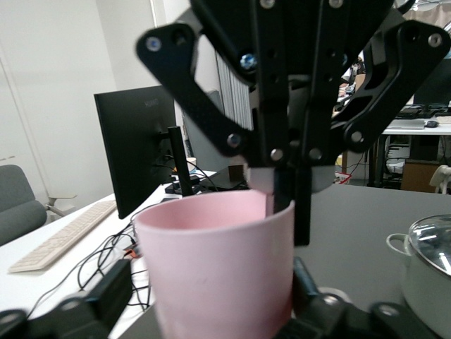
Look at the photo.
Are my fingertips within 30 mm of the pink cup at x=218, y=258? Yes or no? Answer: No
